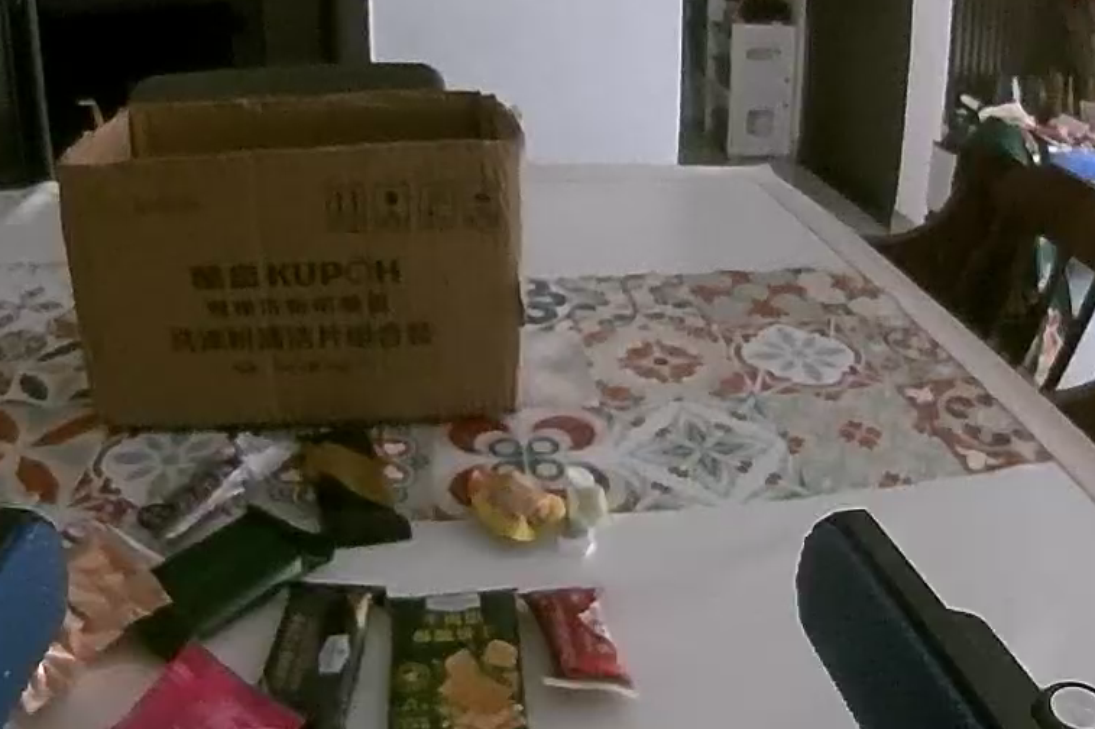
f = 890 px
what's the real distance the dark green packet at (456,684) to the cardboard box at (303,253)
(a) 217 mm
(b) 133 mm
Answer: a
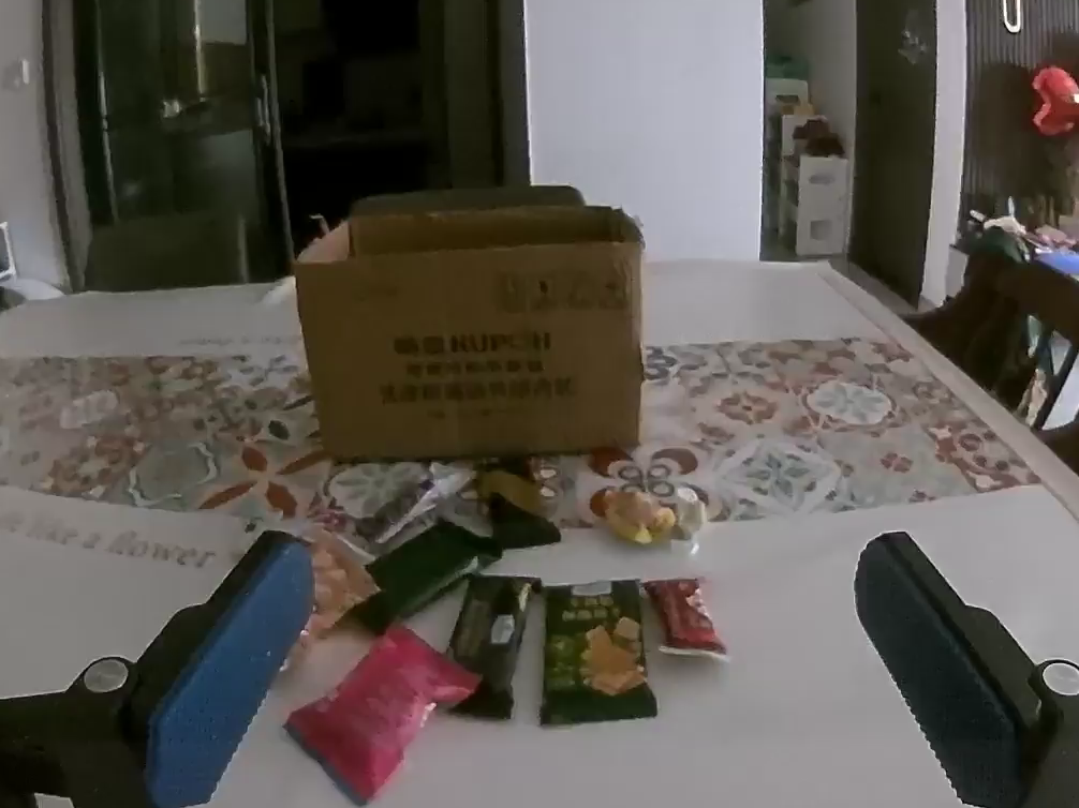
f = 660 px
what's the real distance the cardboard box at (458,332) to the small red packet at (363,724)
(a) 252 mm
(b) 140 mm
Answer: a
